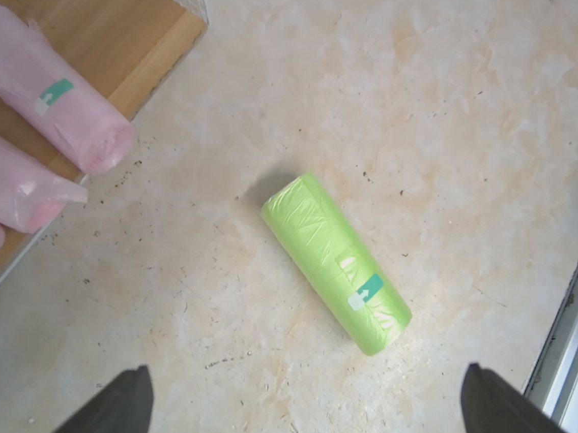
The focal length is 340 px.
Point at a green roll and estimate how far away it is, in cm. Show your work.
Position in the image: (304, 217)
Endpoints: (311, 284), (365, 245)
Size in the image = √((365 − 311)² + (284 − 245)²) = 67 px
Real size ≈ 4.7 cm
Distance from the camera = focal length × real size ÷ size in the image = 340 × 4.7 ÷ 67 = 23.9 cm
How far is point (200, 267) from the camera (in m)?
0.267
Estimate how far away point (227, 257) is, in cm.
27.1
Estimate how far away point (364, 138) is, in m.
0.310
